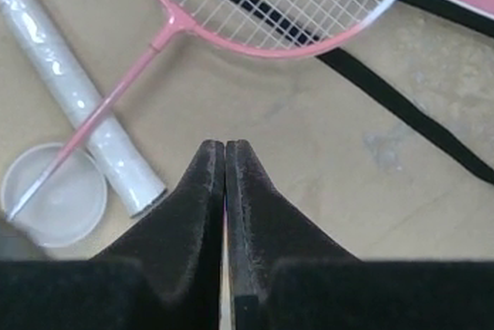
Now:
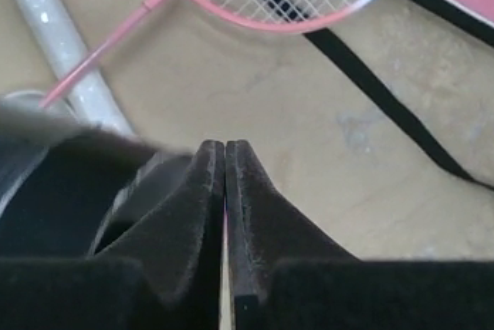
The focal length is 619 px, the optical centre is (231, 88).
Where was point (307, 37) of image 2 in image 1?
[321, 60]
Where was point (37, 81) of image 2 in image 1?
[55, 134]
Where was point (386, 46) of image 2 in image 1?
[405, 59]
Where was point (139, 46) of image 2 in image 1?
[154, 88]
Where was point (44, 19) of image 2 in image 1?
[56, 71]
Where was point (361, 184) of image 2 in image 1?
[397, 204]
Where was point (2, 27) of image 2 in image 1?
[18, 85]
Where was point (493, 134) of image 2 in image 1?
out of view
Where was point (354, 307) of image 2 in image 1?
on the gripper
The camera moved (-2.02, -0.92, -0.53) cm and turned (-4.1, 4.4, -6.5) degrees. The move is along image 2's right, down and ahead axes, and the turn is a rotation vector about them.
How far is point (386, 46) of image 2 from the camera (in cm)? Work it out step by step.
Same point in image 1: (405, 59)
Lens distortion: small
Corrected for the turn = (405, 59) rotated by (4.1, -4.4, 6.5) degrees = (360, 32)
Disparity in x = 360 - 386 = -26 px
Pixels from centre = 360 - 231 = 129 px
Depth = (focal length * move right - pixels from centre * move ahead) / disparity = (619 * (-2.02) - 129 * (-0.53)) / (-26) = (-1250.38 - (-68.37)) / (-26) = -1182.01 / (-26) = 45.5 cm
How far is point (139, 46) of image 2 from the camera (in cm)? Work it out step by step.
Same point in image 1: (154, 88)
Lens distortion: small
Corrected for the turn = (154, 88) rotated by (4.1, -4.4, 6.5) degrees = (108, 32)
Disparity in x = 108 - 139 = -31 px
Pixels from centre = 108 - 231 = -123 px
Depth = (focal length * move right - pixels from centre * move ahead) / disparity = (619 * (-2.02) - (-123) * (-0.53)) / (-31) = (-1250.38 - 65.19) / (-31) = -1315.57 / (-31) = 42.4 cm
